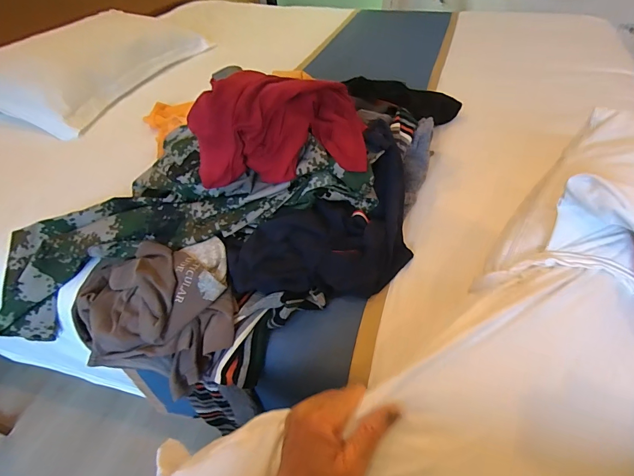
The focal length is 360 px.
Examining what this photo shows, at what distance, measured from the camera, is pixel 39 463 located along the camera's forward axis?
39.85 inches

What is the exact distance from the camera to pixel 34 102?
1.09 metres

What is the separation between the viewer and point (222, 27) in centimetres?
177.1

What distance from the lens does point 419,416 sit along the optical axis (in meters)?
0.29

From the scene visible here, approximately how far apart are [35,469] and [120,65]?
1161mm

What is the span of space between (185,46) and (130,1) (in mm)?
602

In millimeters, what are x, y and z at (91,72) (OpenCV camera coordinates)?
(-627, -465, 1082)

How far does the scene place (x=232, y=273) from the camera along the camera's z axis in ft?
1.87

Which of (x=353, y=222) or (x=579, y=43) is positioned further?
(x=579, y=43)

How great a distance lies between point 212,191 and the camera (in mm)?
657

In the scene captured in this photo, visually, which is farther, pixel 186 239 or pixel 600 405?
pixel 186 239

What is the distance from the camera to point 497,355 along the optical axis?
0.937ft

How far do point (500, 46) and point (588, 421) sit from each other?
52.92 inches

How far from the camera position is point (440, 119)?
0.88 m

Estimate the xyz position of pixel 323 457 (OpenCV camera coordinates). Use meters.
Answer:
(0.007, 0.178, 0.286)

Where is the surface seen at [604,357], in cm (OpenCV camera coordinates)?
(24.2, 10.0, 27.5)

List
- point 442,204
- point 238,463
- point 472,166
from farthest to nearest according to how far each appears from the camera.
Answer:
point 472,166
point 442,204
point 238,463

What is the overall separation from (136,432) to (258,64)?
5.809 feet

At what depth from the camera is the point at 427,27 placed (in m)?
1.50

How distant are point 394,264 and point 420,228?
0.11 m

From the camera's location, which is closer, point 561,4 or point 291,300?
point 291,300

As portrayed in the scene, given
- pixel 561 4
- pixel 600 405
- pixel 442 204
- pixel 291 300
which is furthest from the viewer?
pixel 561 4

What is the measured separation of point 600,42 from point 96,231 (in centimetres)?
161.3
